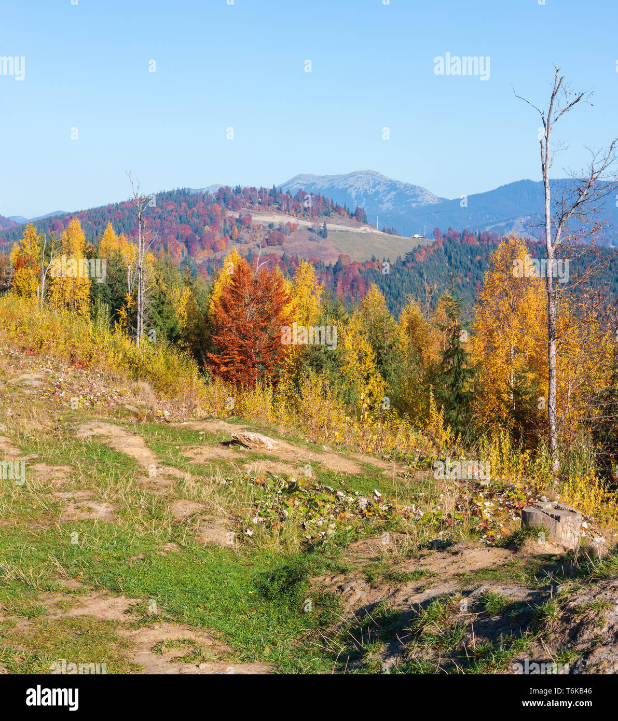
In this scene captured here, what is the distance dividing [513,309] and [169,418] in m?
22.8

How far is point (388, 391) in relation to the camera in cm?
3550

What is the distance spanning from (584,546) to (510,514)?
309 centimetres

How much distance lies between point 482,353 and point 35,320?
23.4m

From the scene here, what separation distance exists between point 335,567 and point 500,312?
90.0 ft

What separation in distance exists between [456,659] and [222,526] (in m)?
5.54

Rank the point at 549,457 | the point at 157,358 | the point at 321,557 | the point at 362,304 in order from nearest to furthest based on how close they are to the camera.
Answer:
the point at 321,557 < the point at 549,457 < the point at 157,358 < the point at 362,304

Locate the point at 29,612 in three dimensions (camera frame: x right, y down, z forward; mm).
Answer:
(-3378, 3048, 6344)

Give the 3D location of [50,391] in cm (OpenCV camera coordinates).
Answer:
(-871, 106, 1764)

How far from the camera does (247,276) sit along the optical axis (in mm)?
38562

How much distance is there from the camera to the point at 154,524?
952cm

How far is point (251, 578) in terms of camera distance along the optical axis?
26.9ft

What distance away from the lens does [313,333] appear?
107 ft

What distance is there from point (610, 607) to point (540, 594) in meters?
0.99

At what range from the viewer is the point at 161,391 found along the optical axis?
81.5 ft

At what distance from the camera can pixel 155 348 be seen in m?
31.8

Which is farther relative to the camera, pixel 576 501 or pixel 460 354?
pixel 460 354

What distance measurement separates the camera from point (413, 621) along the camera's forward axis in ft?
19.9

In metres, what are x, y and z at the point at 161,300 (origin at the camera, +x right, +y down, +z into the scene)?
(-12.94, -5.24, 45.88)

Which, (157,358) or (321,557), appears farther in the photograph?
(157,358)

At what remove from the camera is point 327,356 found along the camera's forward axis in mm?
30453

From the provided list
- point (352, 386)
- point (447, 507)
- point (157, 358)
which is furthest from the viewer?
point (352, 386)

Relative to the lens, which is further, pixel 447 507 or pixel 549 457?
pixel 549 457
